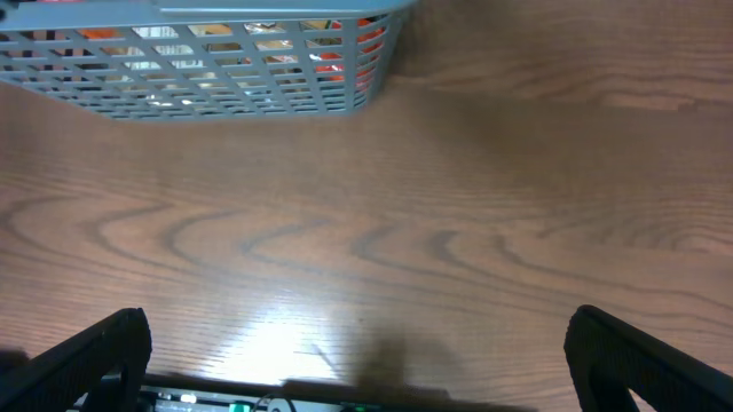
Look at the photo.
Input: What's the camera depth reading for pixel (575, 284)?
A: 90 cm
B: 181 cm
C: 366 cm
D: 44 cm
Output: D
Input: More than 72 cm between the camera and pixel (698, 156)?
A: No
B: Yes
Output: A
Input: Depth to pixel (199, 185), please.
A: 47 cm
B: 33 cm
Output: A
